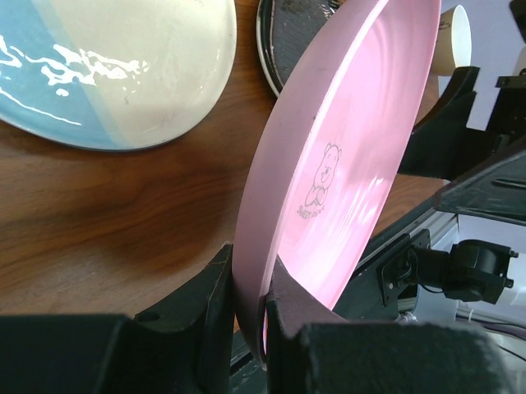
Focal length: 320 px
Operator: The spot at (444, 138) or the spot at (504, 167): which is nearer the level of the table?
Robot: the spot at (444, 138)
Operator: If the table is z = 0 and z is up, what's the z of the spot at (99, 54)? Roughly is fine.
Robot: around 3 centimeters
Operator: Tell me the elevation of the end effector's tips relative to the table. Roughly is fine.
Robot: around 13 centimeters
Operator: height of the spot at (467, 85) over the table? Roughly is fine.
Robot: around 16 centimeters
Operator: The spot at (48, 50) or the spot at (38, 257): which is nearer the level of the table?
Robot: the spot at (38, 257)
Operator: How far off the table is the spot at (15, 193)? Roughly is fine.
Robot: around 0 centimeters
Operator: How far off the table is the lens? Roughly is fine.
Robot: around 24 centimeters
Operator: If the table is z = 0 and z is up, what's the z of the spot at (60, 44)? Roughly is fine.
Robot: around 3 centimeters
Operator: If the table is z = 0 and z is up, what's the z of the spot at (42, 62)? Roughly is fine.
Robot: around 3 centimeters
